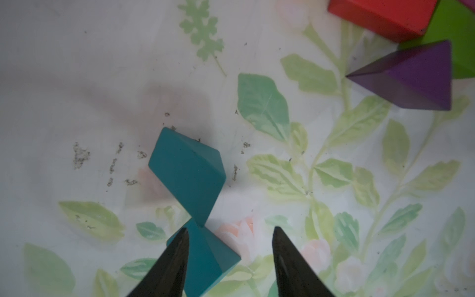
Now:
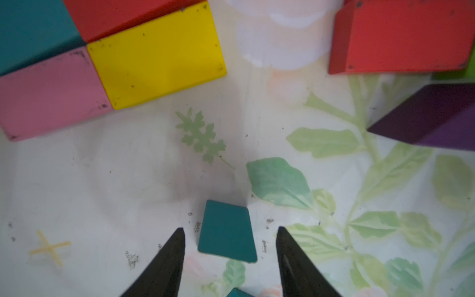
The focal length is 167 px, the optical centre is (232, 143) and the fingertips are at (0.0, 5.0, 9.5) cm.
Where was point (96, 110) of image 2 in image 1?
out of view
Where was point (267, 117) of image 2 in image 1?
[268, 32]
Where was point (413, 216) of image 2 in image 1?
[363, 173]
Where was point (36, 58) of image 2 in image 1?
out of view
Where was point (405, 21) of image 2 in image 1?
out of view
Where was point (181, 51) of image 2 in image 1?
out of view
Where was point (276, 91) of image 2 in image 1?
[282, 9]
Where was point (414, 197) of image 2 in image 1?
[367, 153]
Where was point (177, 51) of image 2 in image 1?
out of view
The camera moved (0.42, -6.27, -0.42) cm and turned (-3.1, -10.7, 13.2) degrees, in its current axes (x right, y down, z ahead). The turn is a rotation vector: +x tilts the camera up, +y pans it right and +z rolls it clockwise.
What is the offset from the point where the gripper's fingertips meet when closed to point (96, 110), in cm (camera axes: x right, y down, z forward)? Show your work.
Match in image 1: out of view, so can't triangulate
Estimated depth ≈ 8.4 cm
Right of the camera = (x − centre x) × depth / focal length = (96 − 232) × 8.4 / 167 = -6.8 cm
Down from the camera = (y − centre y) × depth / focal length = (110 − 143) × 8.4 / 167 = -1.7 cm
From the fingertips = (right, down, depth) − fingertips = (-6.8, -1.7, 8.4) − (0.0, 5.0, 9.5) = (-6.8, -6.7, -1.1) cm
Between the fingers? no
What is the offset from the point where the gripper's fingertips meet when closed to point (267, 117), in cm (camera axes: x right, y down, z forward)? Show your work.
Match in image 1: (268, 32)
Lens distortion: small
Without the rotation = (268, 32) rotated by (3.1, 10.7, -13.2) degrees = (274, 3)
Shift in y = 3 − 117 = -114 px
Pixels from centre = 3 − 143 = -140 px
Depth = (focal length × move down − pixels from centre × move ahead) / shift = (167 × (-6.27) − (-140) × (-0.42)) / (-114) = (-1047.09 − 58.8) / (-114) = -1105.89 / (-114) = 9.7 cm
Right of the camera = (x − centre x) × depth / focal length = (267 − 232) × 9.7 / 167 = 2.0 cm
Down from the camera = (y − centre y) × depth / focal length = (117 − 143) × 9.7 / 167 = -1.5 cm
From the fingertips = (right, down, depth) − fingertips = (2.0, -1.5, 9.7) − (0.0, 5.0, 9.5) = (2.0, -6.5, 0.2) cm
Between the fingers? no
